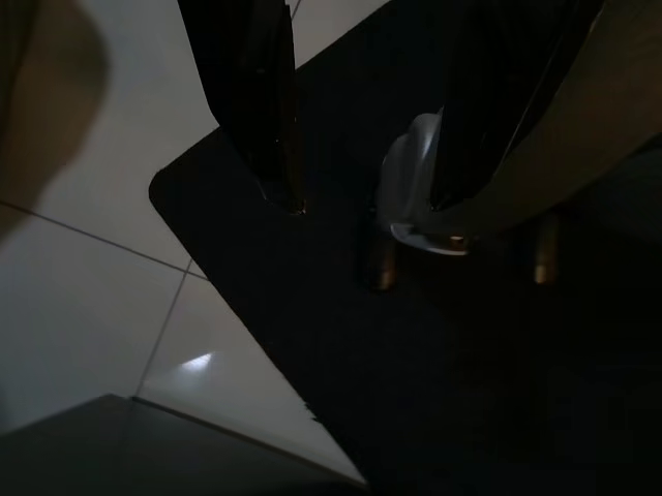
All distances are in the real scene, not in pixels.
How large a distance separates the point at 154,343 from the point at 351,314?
31.2 cm

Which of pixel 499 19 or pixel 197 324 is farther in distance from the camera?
pixel 197 324

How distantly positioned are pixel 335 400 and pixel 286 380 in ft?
0.269

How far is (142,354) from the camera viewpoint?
2.105 feet

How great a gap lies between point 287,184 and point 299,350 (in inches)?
22.46

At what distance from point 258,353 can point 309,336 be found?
85 mm

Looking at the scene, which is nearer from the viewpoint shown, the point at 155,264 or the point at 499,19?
the point at 499,19

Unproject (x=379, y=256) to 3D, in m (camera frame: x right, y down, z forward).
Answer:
(0.072, -0.001, 0.621)

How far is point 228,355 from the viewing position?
63.6 centimetres

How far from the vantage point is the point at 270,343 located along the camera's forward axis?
63.9cm

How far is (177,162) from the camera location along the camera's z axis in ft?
2.216

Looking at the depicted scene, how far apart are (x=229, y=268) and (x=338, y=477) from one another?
360mm

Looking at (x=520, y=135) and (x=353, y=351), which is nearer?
(x=520, y=135)

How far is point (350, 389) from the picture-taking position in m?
0.631

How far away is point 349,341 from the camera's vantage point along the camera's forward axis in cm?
63.5

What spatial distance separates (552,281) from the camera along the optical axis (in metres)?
0.662

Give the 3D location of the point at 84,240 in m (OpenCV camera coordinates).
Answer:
(-0.406, -0.028, 0.667)

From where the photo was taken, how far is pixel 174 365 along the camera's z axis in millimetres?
638

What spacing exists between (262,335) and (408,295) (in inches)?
9.27

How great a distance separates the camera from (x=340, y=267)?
0.639 m

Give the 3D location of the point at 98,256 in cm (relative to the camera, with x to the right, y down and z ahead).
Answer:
(-37.8, -0.1, 66.2)
